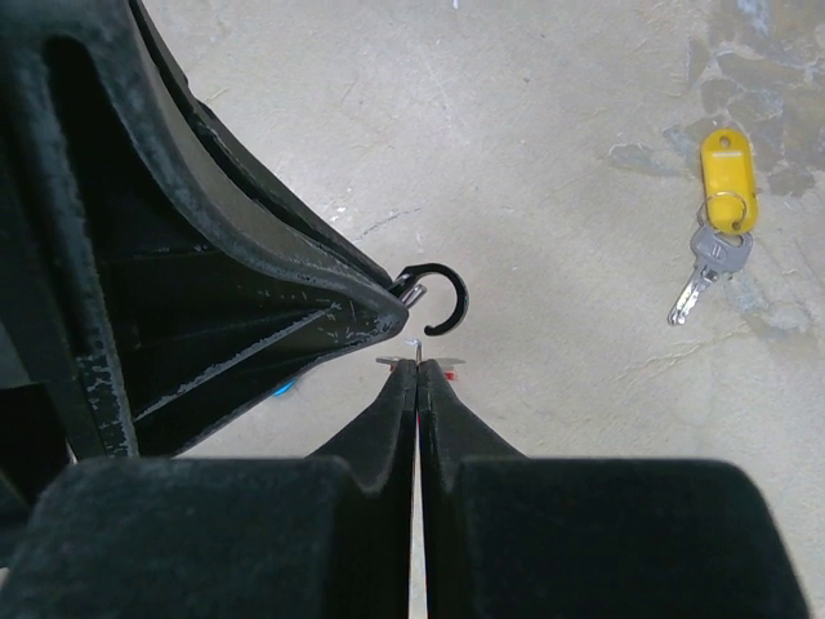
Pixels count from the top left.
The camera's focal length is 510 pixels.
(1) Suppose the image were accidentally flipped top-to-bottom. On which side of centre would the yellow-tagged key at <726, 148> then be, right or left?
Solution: right
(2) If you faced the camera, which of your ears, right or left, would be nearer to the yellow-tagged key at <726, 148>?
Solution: left
